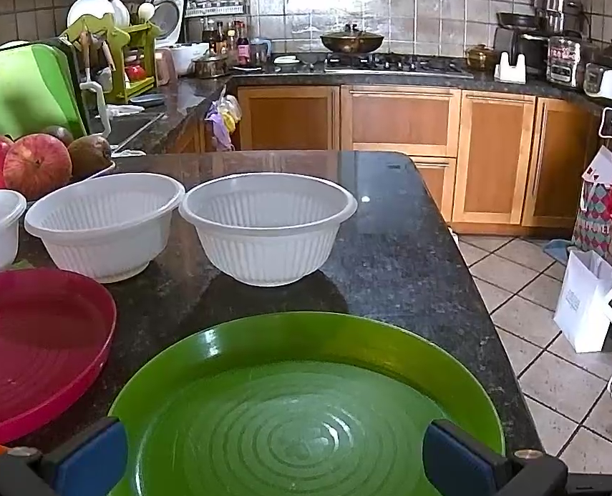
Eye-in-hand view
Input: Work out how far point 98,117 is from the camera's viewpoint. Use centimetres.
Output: 81.7 centimetres.
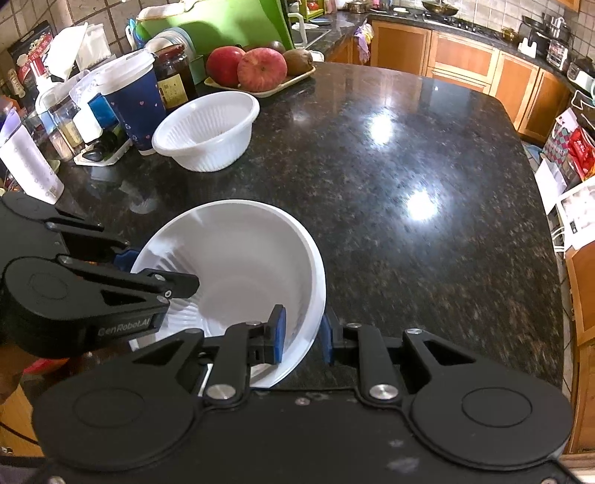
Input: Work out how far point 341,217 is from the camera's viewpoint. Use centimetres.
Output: 25.8 centimetres.
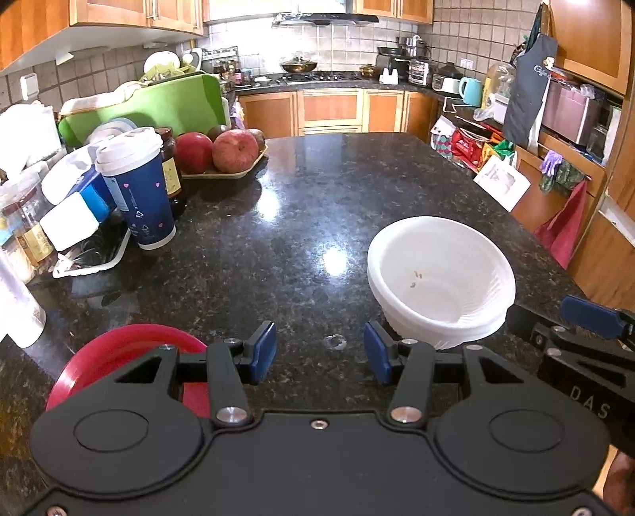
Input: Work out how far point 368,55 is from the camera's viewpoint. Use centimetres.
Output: 258.9 centimetres.
